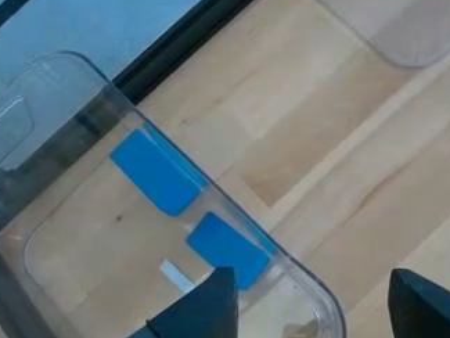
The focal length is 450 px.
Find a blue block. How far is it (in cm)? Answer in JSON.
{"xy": [216, 241], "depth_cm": 33.3}
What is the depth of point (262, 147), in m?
0.36
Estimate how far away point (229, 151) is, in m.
0.36
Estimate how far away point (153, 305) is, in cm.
34.3
